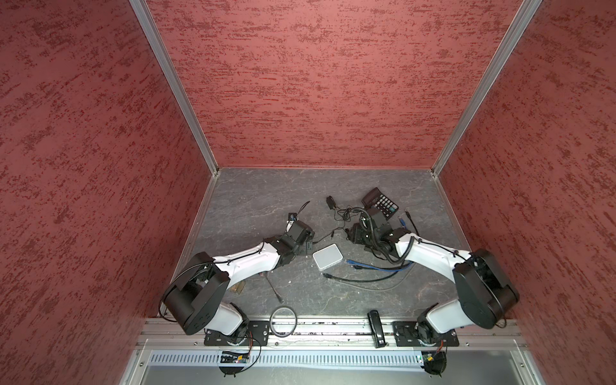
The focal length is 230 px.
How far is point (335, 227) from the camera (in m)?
1.015
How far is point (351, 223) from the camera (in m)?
1.028
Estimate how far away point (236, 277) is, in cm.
50.2
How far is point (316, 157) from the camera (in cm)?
121.7
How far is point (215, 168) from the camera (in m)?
1.252
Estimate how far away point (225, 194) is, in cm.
112.5
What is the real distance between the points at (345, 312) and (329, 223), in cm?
35.7
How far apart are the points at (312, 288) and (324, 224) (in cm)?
27.7
